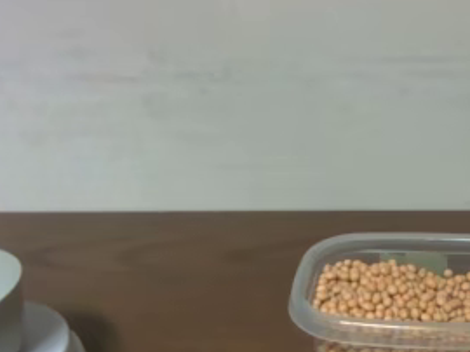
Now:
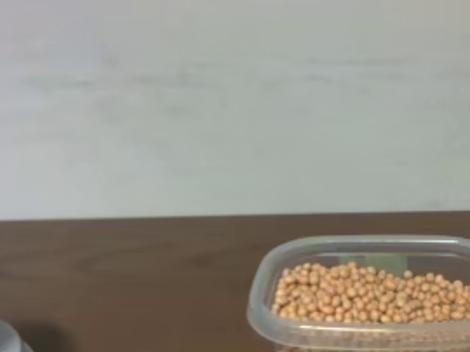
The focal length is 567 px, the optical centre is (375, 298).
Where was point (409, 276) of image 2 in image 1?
[450, 274]
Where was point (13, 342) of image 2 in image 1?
[61, 330]
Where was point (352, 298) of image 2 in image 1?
[392, 296]
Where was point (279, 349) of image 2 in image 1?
[319, 344]
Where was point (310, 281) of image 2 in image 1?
[351, 277]
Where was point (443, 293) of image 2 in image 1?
out of view
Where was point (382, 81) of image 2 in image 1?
[424, 78]
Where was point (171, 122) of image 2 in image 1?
[214, 118]
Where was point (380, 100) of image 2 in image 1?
[421, 98]
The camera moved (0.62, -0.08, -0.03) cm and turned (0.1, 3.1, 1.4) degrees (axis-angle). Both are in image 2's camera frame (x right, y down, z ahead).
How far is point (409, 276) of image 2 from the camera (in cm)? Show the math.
Match in image 1: (450, 274)
Lens distortion: small
Corrected for the turn = (450, 274) rotated by (-0.1, -3.1, -1.4) degrees = (418, 274)
Disparity in x = 418 - 409 = 9 px, too small to triangulate
Depth by eye ~ 39.2 cm
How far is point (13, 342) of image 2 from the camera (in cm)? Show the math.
Match in image 1: (61, 330)
Lens distortion: small
Corrected for the turn = (61, 330) rotated by (-0.1, -3.1, -1.4) degrees = (21, 340)
Disparity in x = 21 - 13 = 8 px, too small to triangulate
Depth by eye ~ 35.2 cm
